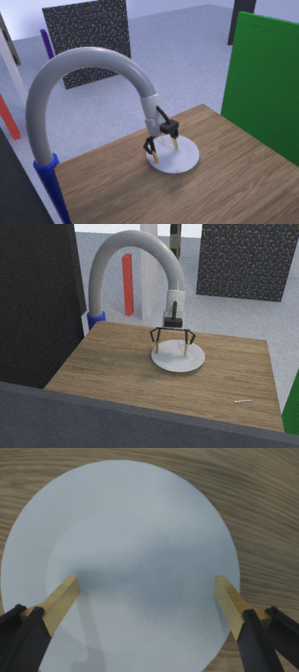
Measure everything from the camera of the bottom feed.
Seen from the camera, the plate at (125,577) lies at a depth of 0.142 m.
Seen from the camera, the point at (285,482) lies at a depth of 0.165 m.
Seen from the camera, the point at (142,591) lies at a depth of 0.141 m.
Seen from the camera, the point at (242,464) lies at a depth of 0.163 m.
